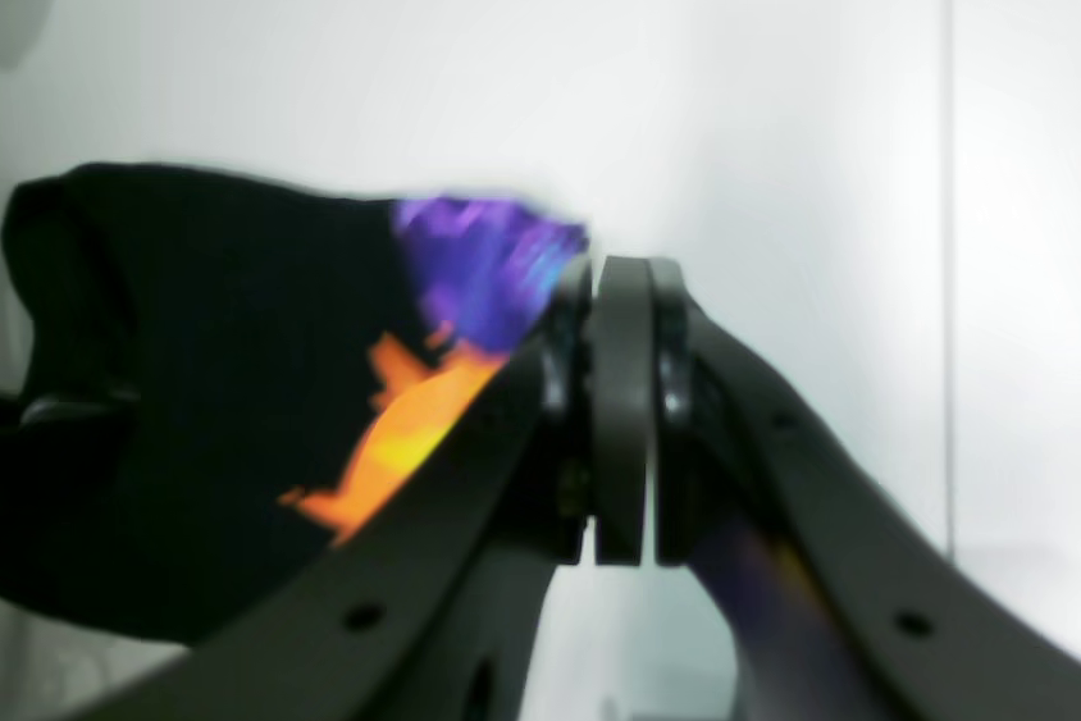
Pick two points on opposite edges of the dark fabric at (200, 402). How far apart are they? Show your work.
Real size ≈ 21.4 cm
Edge pixels: (160, 638), (238, 179)
Apparent size = sqrt((238 - 160)^2 + (638 - 179)^2) = 466 px
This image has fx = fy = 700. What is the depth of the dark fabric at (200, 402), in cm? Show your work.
Depth = focal length * real size / apparent size = 700 * 21.4 / 466 = 32.1 cm
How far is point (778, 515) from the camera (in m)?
0.071
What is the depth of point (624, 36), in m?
0.224
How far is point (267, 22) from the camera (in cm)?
29.7
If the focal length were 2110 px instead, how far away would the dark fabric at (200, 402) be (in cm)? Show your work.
Depth = focal length * real size / apparent size = 2110 * 21.4 / 466 = 96.9 cm
